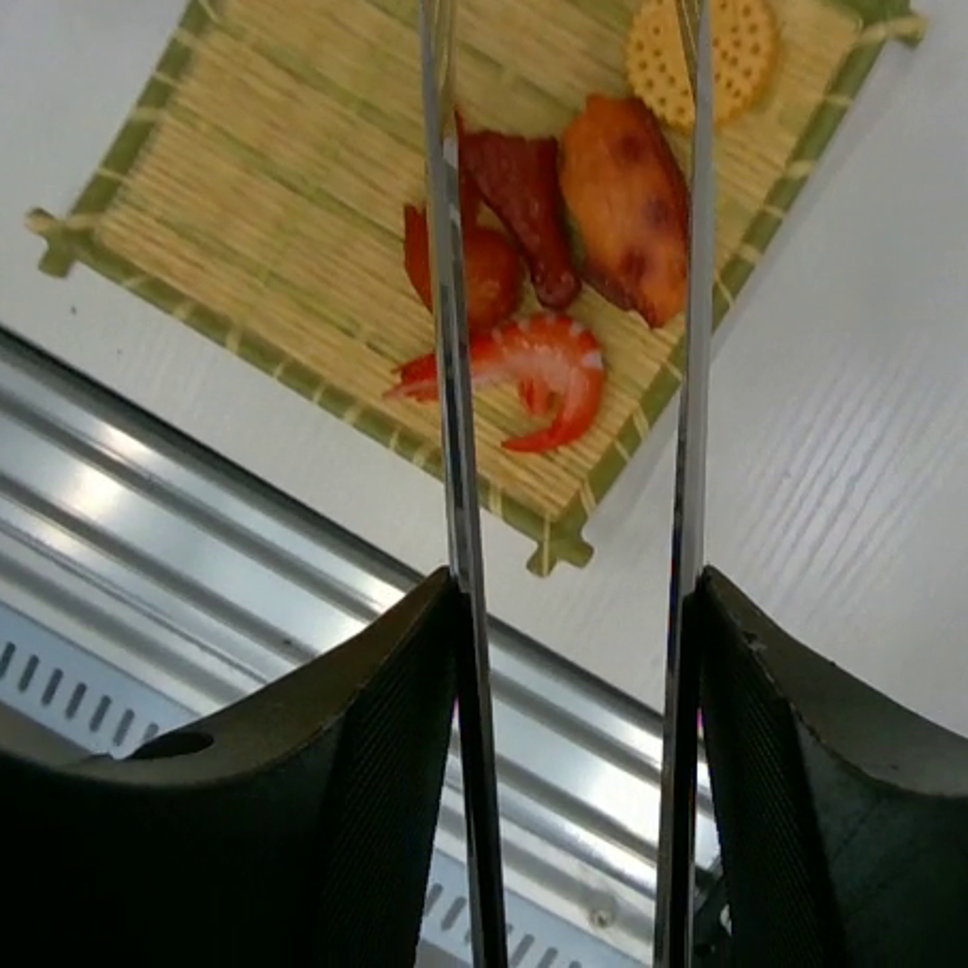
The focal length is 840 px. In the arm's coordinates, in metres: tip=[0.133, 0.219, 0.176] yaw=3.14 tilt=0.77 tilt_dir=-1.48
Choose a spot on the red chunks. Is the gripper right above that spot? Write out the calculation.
Red chunks: pixel (519, 201)
Going straight down, the gripper lands at: (615, 479)
Error right in the picture: about -0.032 m
Error up in the picture: about 0.092 m
Picture right, in the arm's axes = (cos(yaw), sin(yaw)) = (cos(3.14), sin(3.14)) = (-1.000, 0.002)
Picture up, in the arm's axes = (-sin(yaw), cos(yaw)) = (-0.002, -1.000)
Move = error right * picture right + error up * picture up = -0.032 * (-1.000, 0.002) + 0.092 * (-0.002, -1.000) = (0.032, -0.092) m
Goal = tip + move = (0.133, 0.219) + (0.032, -0.092) = (0.165, 0.127) m
Length of the move = sqrt(0.032^2 + (-0.092)^2) = 0.097 m
Lined up (within 0.02 m)? 0.097 >= 0.02, so no
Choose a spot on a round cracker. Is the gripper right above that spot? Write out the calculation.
Round cracker: pixel (740, 52)
Going straight down, the gripper lands at: (615, 479)
Error right in the picture: about 0.039 m
Error up in the picture: about 0.137 m
Picture right, in the arm's axes = (cos(yaw), sin(yaw)) = (cos(3.14), sin(3.14)) = (-1.000, 0.002)
Picture up, in the arm's axes = (-sin(yaw), cos(yaw)) = (-0.002, -1.000)
Move = error right * picture right + error up * picture up = 0.039 * (-1.000, 0.002) + 0.137 * (-0.002, -1.000) = (-0.039, -0.137) m
Goal = tip + move = (0.133, 0.219) + (-0.039, -0.137) = (0.094, 0.082) m
Length of the move = sqrt((-0.039)^2 + (-0.137)^2) = 0.142 m
Lined up (within 0.02 m)? 0.142 >= 0.02, so no
